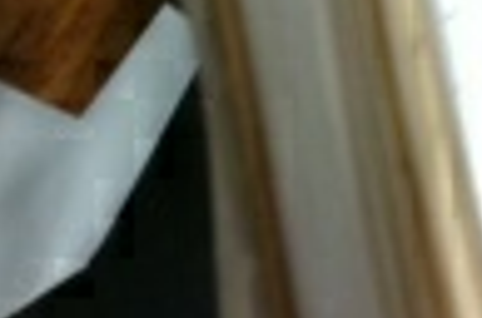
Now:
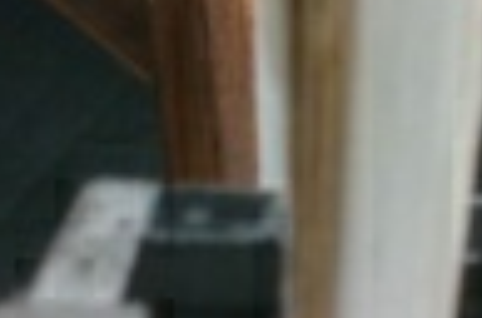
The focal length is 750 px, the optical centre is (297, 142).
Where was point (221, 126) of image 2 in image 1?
out of view
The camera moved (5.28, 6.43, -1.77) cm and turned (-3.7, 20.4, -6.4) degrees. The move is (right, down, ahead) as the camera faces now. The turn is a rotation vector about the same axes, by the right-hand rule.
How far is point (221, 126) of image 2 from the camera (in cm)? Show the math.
Match in image 1: out of view, so can't triangulate
Depth ≈ 22.8 cm
